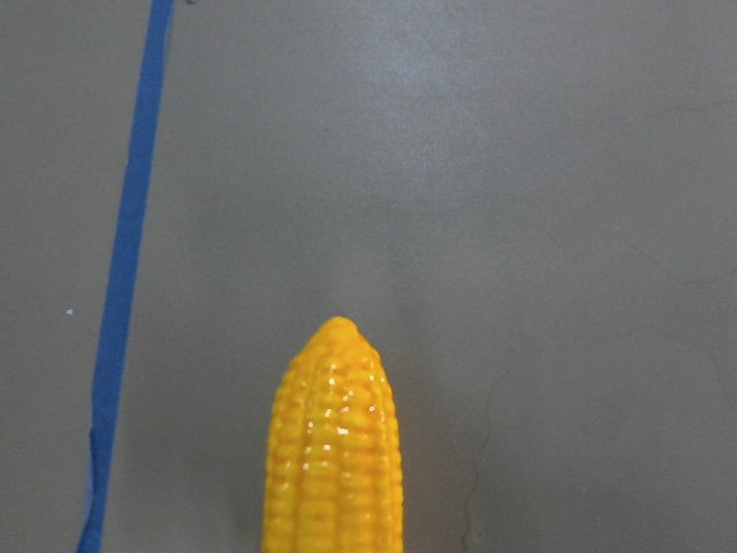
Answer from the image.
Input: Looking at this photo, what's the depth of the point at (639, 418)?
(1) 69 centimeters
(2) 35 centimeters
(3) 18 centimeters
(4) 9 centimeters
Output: 3
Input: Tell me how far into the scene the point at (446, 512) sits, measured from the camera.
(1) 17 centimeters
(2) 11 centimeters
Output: 1
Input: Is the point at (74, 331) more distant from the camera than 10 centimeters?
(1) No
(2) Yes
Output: 2
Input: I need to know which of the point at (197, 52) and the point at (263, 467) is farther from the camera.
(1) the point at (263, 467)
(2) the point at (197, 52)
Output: 2
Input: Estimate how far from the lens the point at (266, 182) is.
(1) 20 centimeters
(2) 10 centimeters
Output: 1
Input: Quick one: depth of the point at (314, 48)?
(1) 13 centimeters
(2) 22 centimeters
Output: 2
